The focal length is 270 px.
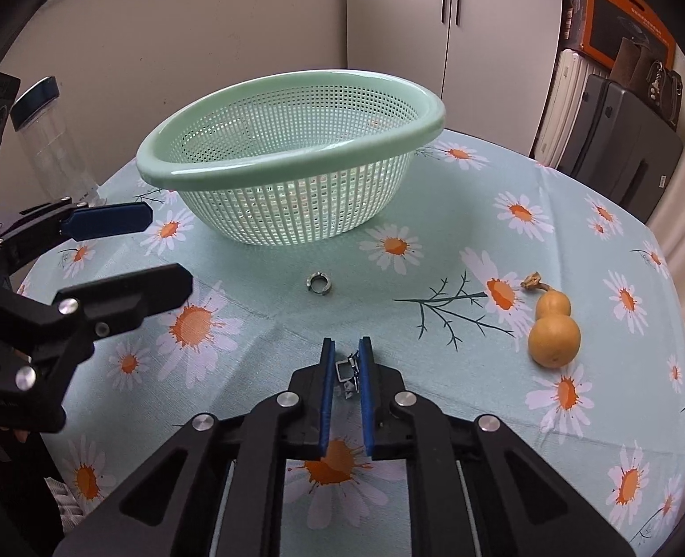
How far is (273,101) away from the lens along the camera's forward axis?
22.1cm

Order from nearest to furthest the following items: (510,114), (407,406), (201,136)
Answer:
(407,406), (201,136), (510,114)

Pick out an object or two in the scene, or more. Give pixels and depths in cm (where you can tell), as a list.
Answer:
- round metal ring (318, 283)
- small silver metal clasp (347, 372): 12.2 cm

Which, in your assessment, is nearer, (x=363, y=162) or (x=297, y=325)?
(x=363, y=162)

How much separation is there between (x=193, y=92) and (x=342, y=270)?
78.4cm

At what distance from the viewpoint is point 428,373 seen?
0.122 m

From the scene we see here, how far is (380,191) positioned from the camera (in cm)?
14.9

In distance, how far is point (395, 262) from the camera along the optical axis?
165 millimetres

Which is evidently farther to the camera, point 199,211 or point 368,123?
point 368,123

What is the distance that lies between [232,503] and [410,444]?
0.049 meters

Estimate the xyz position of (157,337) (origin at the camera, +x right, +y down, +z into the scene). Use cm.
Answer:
(-11.3, 3.5, 13.6)

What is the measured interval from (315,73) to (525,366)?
0.943 feet

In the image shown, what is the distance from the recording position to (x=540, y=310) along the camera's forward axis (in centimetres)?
12.6

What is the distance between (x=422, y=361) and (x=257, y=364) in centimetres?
8.2

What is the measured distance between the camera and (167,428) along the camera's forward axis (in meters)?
0.104

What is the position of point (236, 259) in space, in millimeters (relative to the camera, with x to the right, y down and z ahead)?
(-70, -13, 170)

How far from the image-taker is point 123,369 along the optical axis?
0.398 ft

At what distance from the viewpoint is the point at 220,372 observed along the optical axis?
12.4 cm
